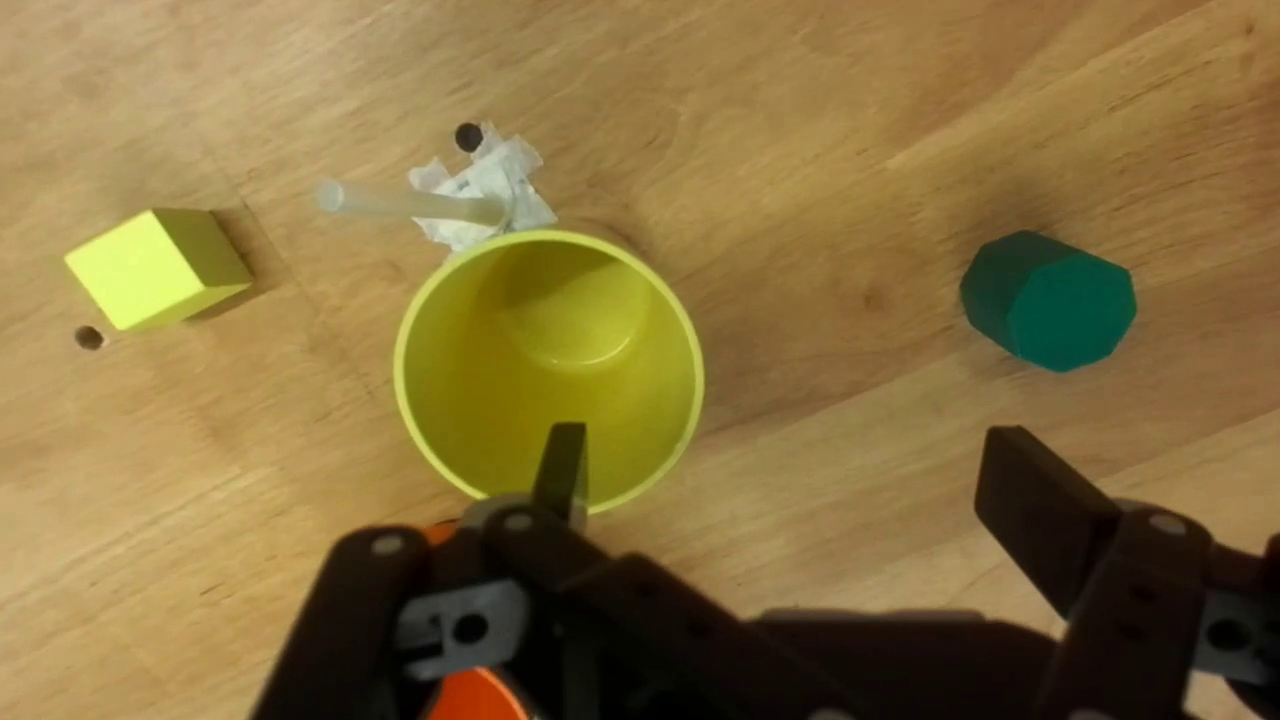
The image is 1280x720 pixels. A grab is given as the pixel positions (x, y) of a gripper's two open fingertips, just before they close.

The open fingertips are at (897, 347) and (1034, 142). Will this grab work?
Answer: No

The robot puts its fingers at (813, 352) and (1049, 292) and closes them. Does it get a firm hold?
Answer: No

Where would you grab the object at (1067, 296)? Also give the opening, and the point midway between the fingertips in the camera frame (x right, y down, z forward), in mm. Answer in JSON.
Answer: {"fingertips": [[978, 365], [1079, 213]], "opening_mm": 59, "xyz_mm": [132, -25, 252]}

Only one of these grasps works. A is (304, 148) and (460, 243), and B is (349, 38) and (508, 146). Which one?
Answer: A

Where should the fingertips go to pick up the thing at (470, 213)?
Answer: [[341, 259], [465, 164]]

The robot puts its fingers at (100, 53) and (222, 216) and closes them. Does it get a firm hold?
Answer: No

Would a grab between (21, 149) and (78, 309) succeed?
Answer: No

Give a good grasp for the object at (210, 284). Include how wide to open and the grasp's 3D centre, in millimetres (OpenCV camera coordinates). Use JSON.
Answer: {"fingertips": [[134, 202], [229, 319]], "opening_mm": 47, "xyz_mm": [-157, -35, 251]}

